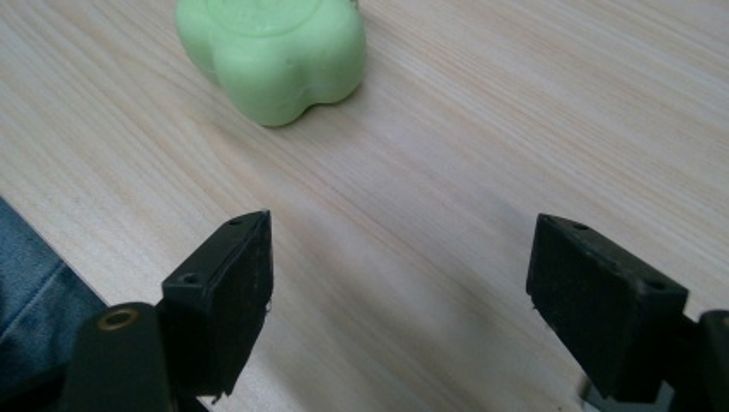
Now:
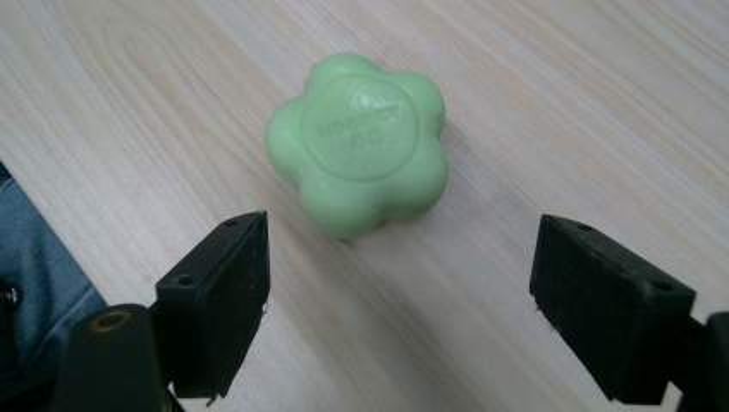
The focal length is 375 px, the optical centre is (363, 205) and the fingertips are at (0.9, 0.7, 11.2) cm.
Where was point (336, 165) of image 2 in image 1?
[242, 25]
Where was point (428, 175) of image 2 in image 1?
[338, 23]
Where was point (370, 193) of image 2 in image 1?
[280, 46]
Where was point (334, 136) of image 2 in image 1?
[238, 2]
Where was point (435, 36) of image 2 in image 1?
out of view
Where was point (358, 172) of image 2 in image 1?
[265, 27]
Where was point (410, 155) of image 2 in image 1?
[316, 6]
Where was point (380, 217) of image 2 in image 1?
[301, 83]
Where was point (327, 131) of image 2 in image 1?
[231, 1]
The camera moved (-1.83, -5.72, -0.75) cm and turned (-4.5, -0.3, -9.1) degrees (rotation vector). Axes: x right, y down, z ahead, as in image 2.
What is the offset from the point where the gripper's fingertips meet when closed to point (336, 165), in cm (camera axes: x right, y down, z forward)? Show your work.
In image 1: (242, 25)
Lens distortion: small
With the camera's turn undone = (242, 25) rotated by (4.5, 0.3, 9.1) degrees = (272, -30)
Shift in y = -30 − 165 = -195 px
Pixels from centre = -30 − 205 = -235 px
Depth = (focal length × move down − pixels from centre × move ahead) ÷ shift = (375 × (-5.72) − (-235) × (-0.75)) ÷ (-195) = (-2145 − 176.25) ÷ (-195) = -2321.25 ÷ (-195) = 11.9 cm
Right of the camera = (x − centre x) × depth ÷ focal length = (336 − 363) × 11.9 ÷ 375 = -0.9 cm
Down from the camera = (y − centre y) × depth ÷ focal length = (165 − 205) × 11.9 ÷ 375 = -1.3 cm
From the fingertips = (right, down, depth) − fingertips = (-0.9, -1.3, 11.9) − (0.9, 0.7, 11.2) = (-1.8, -2.0, 0.7) cm
Between the fingers? maybe
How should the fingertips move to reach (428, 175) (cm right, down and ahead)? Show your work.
In image 1: (338, 23)
Lens distortion: small
With the camera's turn undone = (338, 23) rotated by (4.5, 0.3, 9.1) degrees = (372, -16)
Shift in y = -16 − 175 = -191 px
Pixels from centre = -16 − 205 = -221 px
Depth = (focal length × move down − pixels from centre × move ahead) ÷ shift = (375 × (-5.72) − (-221) × (-0.75)) ÷ (-191) = (-2145 − 165.75) ÷ (-191) = -2310.75 ÷ (-191) = 12.1 cm
Right of the camera = (x − centre x) × depth ÷ focal length = (428 − 363) × 12.1 ÷ 375 = 2.1 cm
Down from the camera = (y − centre y) × depth ÷ focal length = (175 − 205) × 12.1 ÷ 375 = -1.0 cm
From the fingertips = (right, down, depth) − fingertips = (2.1, -1.0, 12.1) − (0.9, 0.7, 11.2) = (1.2, -1.7, 0.9) cm
Between the fingers? maybe
